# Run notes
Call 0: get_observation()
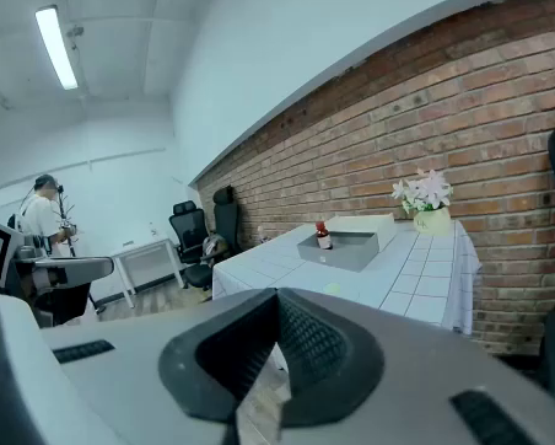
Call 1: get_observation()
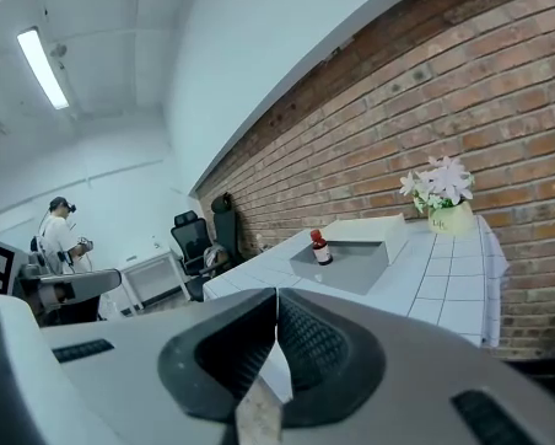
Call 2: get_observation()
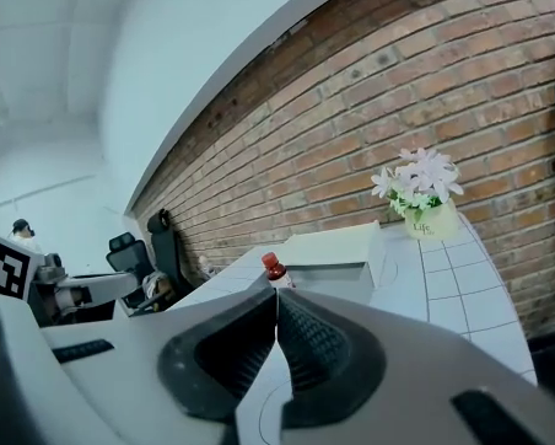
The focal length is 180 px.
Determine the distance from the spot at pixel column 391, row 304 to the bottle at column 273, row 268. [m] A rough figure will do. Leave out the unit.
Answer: 0.2
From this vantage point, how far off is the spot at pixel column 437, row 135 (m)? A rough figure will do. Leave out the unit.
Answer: 0.4
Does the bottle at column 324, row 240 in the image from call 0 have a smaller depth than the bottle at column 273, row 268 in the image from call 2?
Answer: No.
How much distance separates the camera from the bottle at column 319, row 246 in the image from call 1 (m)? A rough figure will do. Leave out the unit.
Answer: 0.5
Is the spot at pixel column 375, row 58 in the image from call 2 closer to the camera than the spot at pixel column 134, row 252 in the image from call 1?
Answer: Yes.
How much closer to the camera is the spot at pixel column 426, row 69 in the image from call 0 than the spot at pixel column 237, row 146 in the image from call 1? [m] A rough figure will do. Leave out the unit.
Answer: 0.9
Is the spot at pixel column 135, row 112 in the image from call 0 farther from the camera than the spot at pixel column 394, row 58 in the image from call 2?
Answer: Yes.
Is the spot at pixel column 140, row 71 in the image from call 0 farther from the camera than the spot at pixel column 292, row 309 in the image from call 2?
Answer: Yes.
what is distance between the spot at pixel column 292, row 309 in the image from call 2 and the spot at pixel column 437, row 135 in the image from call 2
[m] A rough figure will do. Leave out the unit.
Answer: 0.5
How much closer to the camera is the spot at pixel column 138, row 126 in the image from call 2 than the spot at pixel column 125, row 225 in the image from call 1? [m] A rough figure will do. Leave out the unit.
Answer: 1.4
